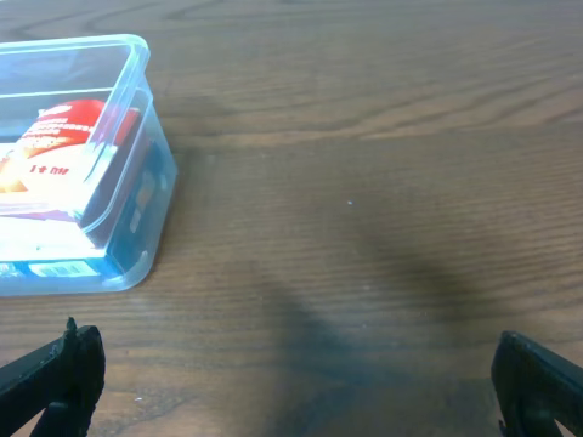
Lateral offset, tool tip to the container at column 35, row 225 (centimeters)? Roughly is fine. 14 centimeters to the left.
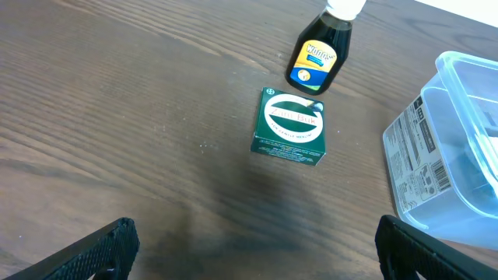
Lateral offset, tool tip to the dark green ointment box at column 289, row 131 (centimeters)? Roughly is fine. 4 centimeters to the right.
